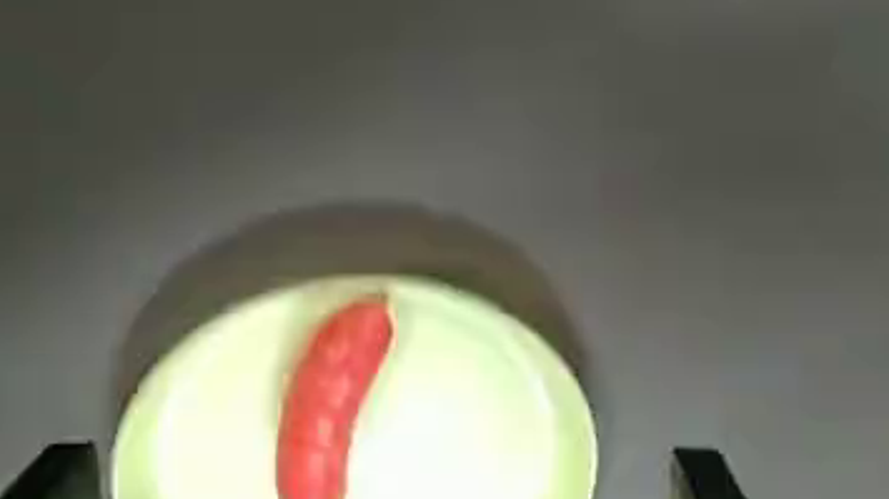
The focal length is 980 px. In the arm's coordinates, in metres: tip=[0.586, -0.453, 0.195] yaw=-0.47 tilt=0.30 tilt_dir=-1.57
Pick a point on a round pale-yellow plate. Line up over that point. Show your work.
Round pale-yellow plate: at (489, 475)
Going straight down, the gripper lands at: (348, 82)
Error right in the image ~ 0.051 m
Error up in the image ~ -0.178 m
Image right, in the arm's axes = (cos(yaw), sin(yaw)) = (cos(-0.47), sin(-0.47)) = (0.892, -0.453)
Image up, in the arm's axes = (-sin(yaw), cos(yaw)) = (0.453, 0.892)
Move = error right * image right + error up * image up = 0.051 * (0.892, -0.453) + (-0.178) * (0.453, 0.892) = (-0.035, -0.182) m
Goal = tip + move = (0.586, -0.453) + (-0.035, -0.182) = (0.551, -0.635) m
Distance to move = sqrt((-0.035)**2 + (-0.182)**2) = 0.185 m
Lined up to begin with (within 0.02 m)? 0.185 >= 0.02, so no
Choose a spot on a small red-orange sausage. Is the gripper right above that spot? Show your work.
Small red-orange sausage: at (331, 417)
Going straight down, the gripper lands at: (348, 82)
Error right in the image ~ -0.013 m
Error up in the image ~ -0.131 m
Image right, in the arm's axes = (cos(yaw), sin(yaw)) = (cos(-0.47), sin(-0.47)) = (0.892, -0.453)
Image up, in the arm's axes = (-sin(yaw), cos(yaw)) = (0.453, 0.892)
Move = error right * image right + error up * image up = -0.013 * (0.892, -0.453) + (-0.131) * (0.453, 0.892) = (-0.071, -0.111) m
Goal = tip + move = (0.586, -0.453) + (-0.071, -0.111) = (0.515, -0.564) m
Distance to move = sqrt((-0.071)**2 + (-0.111)**2) = 0.132 m
Lined up (within 0.02 m)? 0.132 >= 0.02, so no
